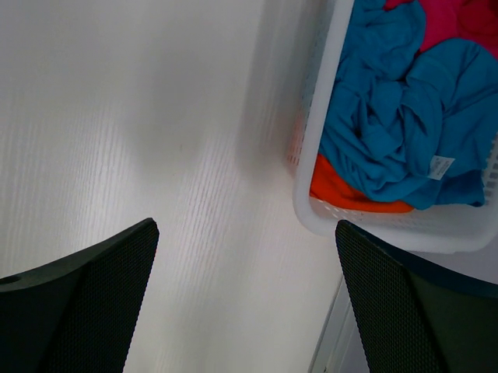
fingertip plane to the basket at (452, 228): 9.3 cm
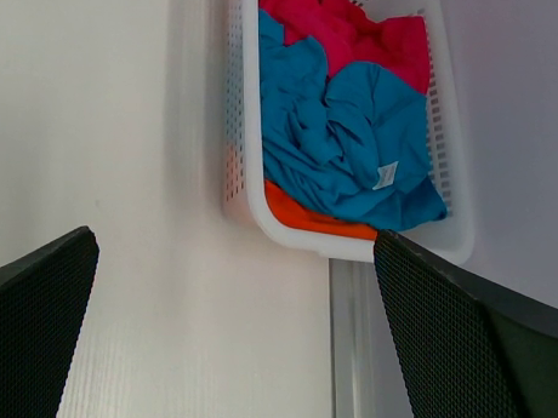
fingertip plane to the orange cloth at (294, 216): 14.1 cm
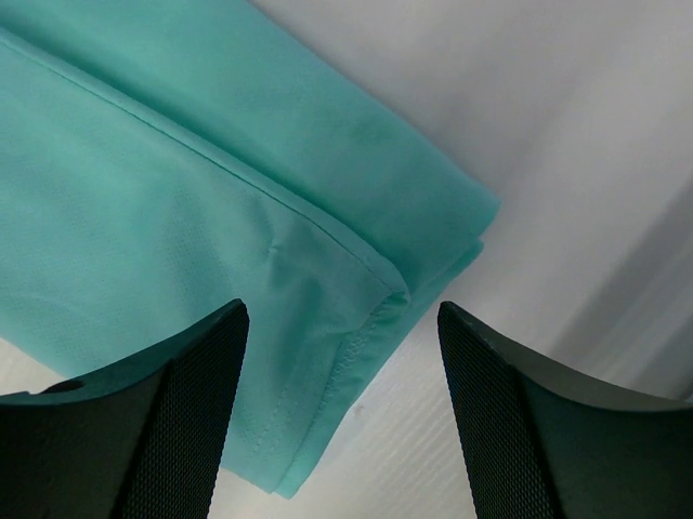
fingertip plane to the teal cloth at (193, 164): 5.0 cm
